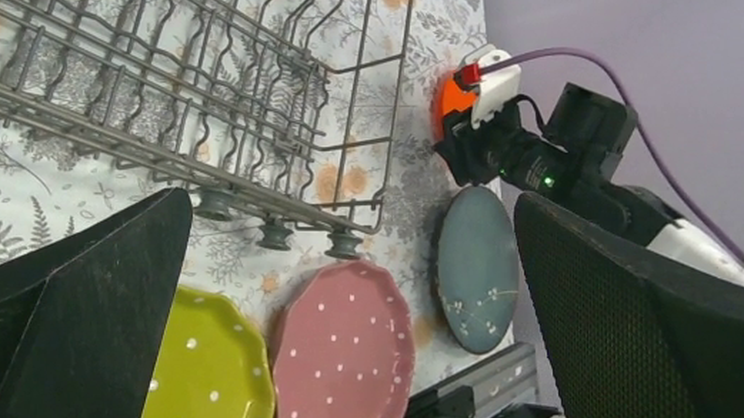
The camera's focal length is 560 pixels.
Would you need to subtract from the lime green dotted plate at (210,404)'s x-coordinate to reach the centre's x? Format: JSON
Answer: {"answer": "no"}
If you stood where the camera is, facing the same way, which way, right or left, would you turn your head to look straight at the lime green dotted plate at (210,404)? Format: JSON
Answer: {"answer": "left"}
